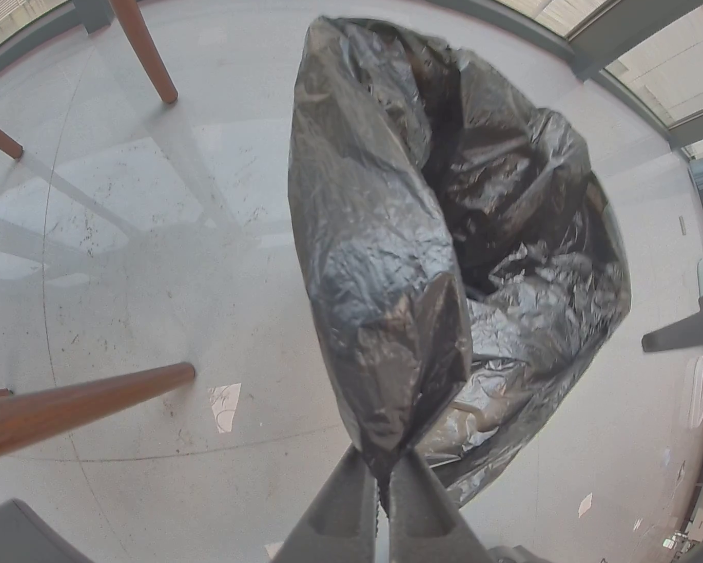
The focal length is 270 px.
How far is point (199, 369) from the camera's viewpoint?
1.009ft

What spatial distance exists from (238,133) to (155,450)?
454 mm

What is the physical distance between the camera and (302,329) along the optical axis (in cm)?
34.1

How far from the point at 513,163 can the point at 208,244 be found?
13.28 inches

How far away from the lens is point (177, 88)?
0.329 meters

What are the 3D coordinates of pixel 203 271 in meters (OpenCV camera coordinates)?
(-0.189, -0.013, 0.318)

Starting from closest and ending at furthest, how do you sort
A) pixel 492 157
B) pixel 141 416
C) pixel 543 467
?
pixel 492 157
pixel 141 416
pixel 543 467

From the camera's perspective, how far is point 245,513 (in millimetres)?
289

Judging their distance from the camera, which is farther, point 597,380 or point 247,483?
point 597,380

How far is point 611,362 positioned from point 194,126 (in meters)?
1.023

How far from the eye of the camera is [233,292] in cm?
32.5

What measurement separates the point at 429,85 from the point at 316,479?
44.2 cm

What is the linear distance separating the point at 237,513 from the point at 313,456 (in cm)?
14.8

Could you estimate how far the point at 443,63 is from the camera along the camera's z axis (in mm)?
110

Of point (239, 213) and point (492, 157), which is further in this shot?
point (239, 213)

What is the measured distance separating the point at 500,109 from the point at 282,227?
0.286 metres

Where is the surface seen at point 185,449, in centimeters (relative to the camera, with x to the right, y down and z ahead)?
(-22.8, 22.0, 28.8)

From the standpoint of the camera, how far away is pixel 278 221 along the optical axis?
1.135 ft

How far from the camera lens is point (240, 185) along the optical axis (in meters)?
0.339

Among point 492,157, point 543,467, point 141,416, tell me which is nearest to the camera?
point 492,157

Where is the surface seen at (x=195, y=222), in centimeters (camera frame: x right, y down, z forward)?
(-20.5, -7.9, 32.1)

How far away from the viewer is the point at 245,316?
0.326 meters
